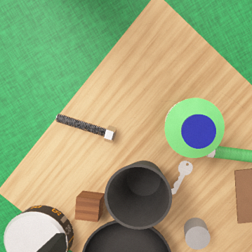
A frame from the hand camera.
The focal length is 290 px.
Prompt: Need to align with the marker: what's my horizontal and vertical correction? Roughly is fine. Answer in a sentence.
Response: Go 10 cm to the right and 0 cm up.

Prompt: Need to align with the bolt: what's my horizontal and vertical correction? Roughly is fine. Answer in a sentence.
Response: Go 9 cm to the left and 4 cm up.

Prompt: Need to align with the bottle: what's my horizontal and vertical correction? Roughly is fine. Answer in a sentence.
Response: Go 3 cm to the right and 5 cm up.

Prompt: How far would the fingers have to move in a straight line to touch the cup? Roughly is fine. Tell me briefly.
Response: My estimate: 24 cm.

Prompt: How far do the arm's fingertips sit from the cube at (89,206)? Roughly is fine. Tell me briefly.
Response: Around 24 cm, I'd say.

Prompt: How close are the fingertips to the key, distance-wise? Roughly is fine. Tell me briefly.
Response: About 24 cm straight-line.

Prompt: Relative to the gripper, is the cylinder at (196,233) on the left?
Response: no

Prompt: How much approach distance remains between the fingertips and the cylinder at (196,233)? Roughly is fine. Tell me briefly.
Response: About 21 cm along the axis.

